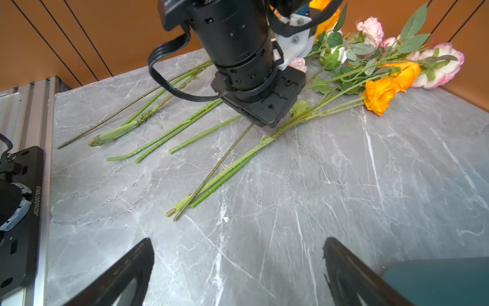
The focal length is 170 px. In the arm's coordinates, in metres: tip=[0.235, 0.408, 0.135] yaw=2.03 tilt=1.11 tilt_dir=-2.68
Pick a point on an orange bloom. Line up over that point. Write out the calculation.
Orange bloom: pixel (405, 78)
Where the gripper would land: (238, 265)
Gap right in the image ≈ 0.319 m
Gap up in the image ≈ 0.274 m
Image right, in the arm's axes = (cos(yaw), sin(yaw)) = (cos(2.03), sin(2.03)) = (-0.443, 0.896)
Image up, in the arm's axes = (-sin(yaw), cos(yaw)) = (-0.896, -0.443)
Move = gap right × image right + gap up × image up = 0.319 × (-0.443, 0.896) + 0.274 × (-0.896, -0.443) = (-0.387, 0.164) m
New position = tip + move = (0.235, 0.408) + (-0.387, 0.164) = (-0.152, 0.572) m
Distance to move = √((-0.387)² + 0.164²) = 0.420 m
Lined up before the move (within 0.02 m)? 0.420 ≥ 0.02, so no
